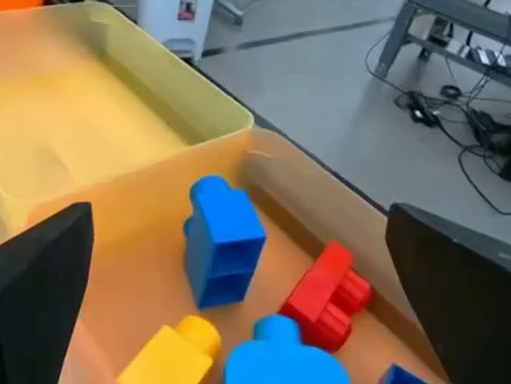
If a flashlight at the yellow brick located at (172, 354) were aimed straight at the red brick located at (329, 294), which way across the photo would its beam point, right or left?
right
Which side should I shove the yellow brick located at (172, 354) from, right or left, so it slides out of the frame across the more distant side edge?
left
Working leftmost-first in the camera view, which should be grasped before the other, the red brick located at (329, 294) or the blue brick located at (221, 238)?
the blue brick
